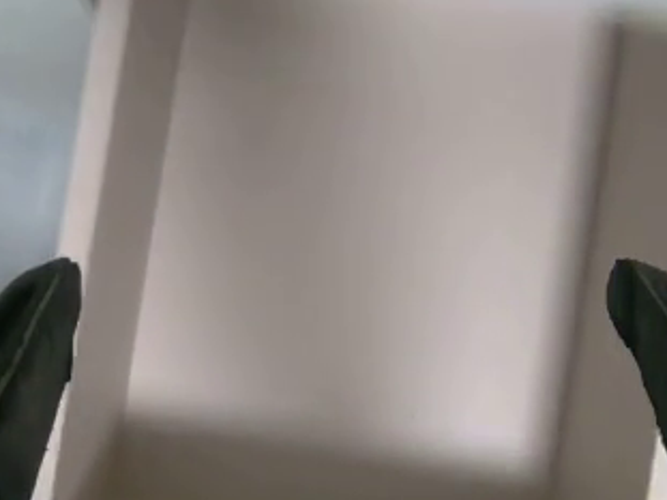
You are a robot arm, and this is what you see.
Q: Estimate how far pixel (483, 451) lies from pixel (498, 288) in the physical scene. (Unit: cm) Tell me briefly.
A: About 11.6 cm, straight-line.
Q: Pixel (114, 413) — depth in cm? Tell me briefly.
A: Roughly 46.0 cm.
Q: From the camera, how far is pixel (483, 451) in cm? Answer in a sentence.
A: It's roughly 49.5 cm from the lens.
